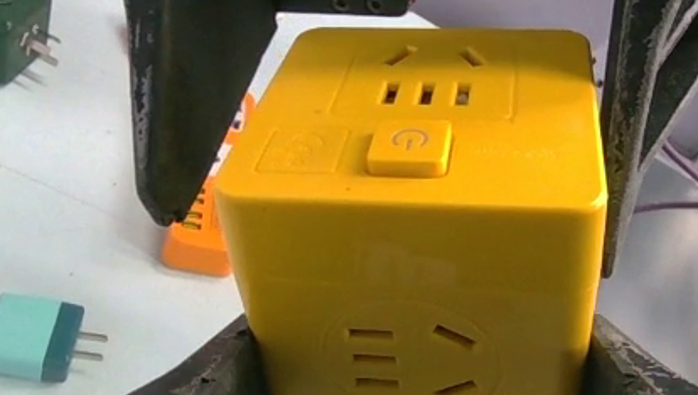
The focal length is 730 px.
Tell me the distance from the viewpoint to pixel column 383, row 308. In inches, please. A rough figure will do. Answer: 5in, roughly.
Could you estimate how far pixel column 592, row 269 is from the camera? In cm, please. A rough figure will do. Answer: Around 10cm.
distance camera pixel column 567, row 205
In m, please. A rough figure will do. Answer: Looks like 0.10m.
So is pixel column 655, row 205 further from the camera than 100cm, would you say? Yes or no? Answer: no
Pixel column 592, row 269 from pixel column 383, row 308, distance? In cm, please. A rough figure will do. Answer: My estimate is 3cm.
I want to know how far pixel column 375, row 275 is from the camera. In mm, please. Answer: It's roughly 112mm from the lens.
